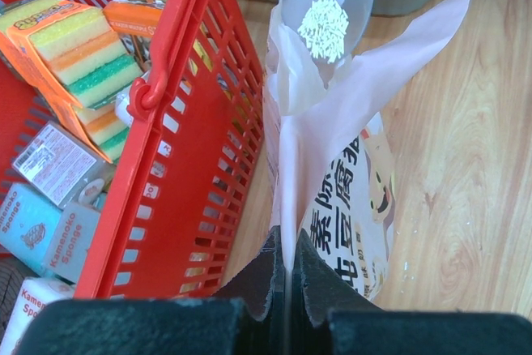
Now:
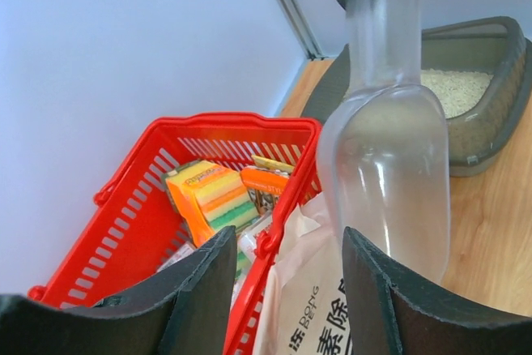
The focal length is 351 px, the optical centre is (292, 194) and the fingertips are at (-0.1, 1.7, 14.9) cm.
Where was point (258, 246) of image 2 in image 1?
[132, 102]
